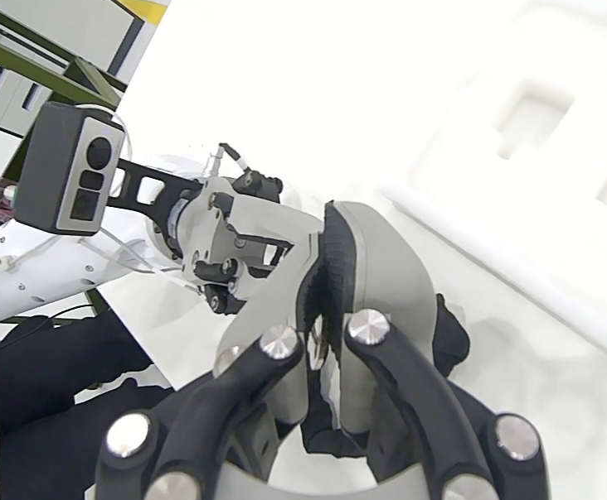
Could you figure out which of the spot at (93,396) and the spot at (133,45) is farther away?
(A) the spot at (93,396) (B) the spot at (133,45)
B
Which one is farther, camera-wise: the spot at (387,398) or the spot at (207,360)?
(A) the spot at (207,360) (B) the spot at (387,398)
A
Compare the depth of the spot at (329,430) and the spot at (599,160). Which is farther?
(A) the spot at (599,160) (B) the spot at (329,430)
B
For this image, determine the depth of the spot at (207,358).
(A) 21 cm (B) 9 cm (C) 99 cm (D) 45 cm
D
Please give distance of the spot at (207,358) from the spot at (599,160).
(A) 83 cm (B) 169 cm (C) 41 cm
C
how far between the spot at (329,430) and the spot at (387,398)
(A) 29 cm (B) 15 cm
A
